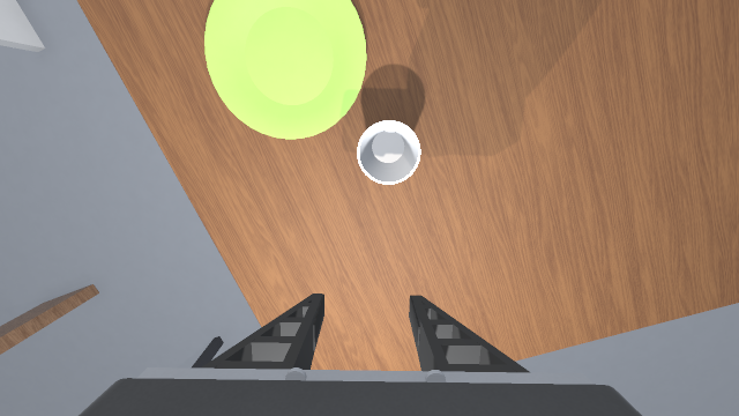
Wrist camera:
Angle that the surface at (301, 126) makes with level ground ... 23°
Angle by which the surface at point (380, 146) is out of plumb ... 90°
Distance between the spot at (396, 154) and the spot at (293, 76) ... 172 mm
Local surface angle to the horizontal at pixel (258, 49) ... 0°
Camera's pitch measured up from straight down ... 17°
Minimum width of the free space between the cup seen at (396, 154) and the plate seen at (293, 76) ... 43 mm
